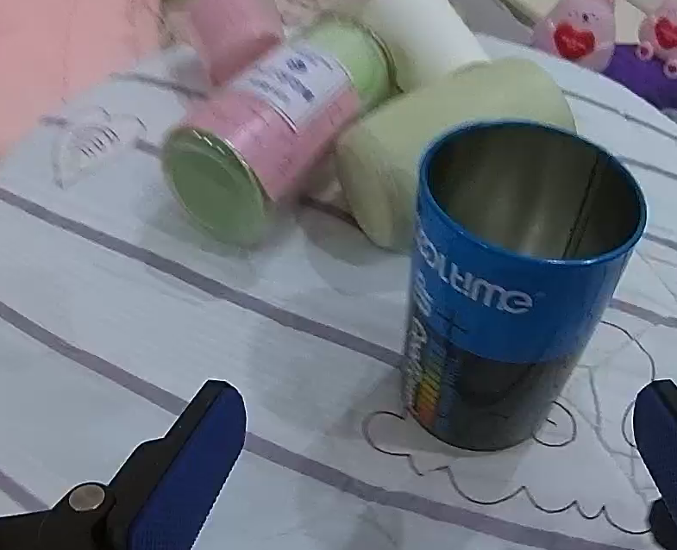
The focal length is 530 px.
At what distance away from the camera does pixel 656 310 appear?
0.236 meters

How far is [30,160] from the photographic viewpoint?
11.34 inches

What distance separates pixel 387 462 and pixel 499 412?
0.049m

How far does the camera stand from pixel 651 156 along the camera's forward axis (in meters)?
0.314

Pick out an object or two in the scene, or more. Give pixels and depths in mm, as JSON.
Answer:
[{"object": "white cup", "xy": [423, 25], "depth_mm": 291}, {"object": "pink cup", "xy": [232, 21], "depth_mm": 298}, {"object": "light green cup", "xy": [391, 154], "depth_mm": 219}, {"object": "white striped cloth", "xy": [190, 363], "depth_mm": 215}]

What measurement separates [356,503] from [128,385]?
0.103m

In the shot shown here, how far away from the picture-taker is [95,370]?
0.689ft

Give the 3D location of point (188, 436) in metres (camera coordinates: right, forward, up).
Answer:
(-0.029, 0.095, -0.030)

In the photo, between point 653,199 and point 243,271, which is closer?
point 243,271

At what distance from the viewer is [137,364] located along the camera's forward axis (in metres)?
0.213

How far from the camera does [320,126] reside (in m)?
0.241

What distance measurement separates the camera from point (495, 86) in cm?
22.8

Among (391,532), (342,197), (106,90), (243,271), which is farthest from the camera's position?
(106,90)

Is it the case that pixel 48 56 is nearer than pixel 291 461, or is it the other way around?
pixel 291 461

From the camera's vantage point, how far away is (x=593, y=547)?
166mm

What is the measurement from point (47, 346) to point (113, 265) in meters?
0.052

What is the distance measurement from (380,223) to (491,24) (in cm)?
96.0

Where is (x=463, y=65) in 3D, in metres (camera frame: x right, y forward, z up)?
(0.069, 0.280, 0.119)
